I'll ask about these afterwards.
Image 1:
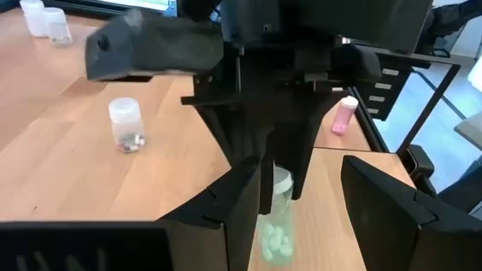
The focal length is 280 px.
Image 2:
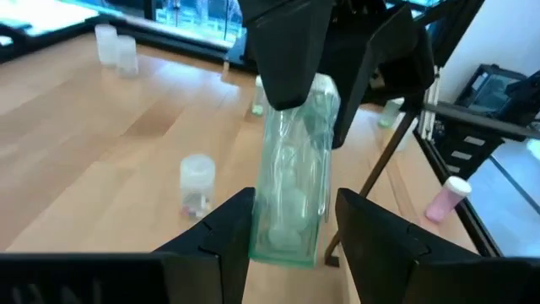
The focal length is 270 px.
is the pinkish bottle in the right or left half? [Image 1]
right
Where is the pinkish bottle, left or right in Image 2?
right
